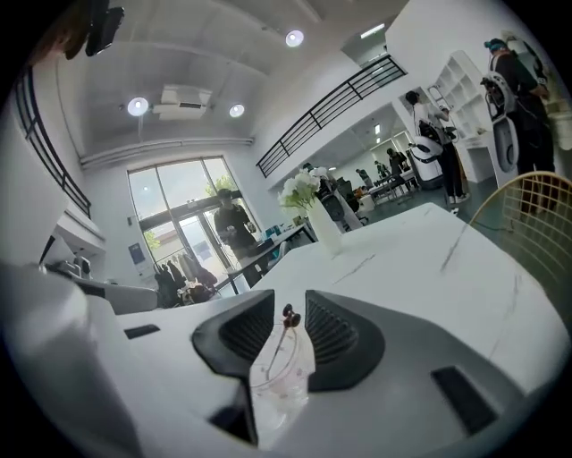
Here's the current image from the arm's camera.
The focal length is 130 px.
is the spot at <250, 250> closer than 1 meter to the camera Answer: No.
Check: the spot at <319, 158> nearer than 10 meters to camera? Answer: Yes.
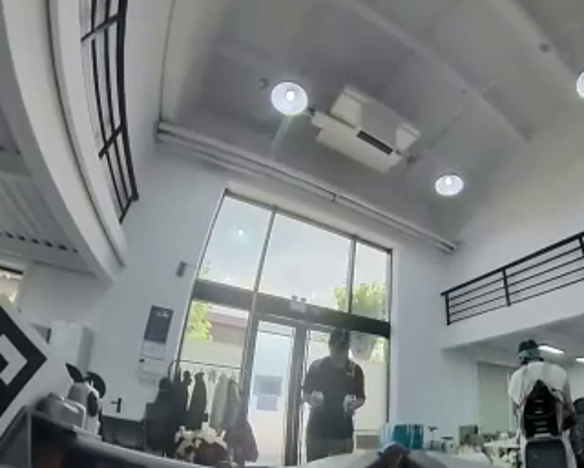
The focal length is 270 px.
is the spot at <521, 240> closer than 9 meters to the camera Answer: Yes.
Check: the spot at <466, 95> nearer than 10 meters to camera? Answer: Yes.
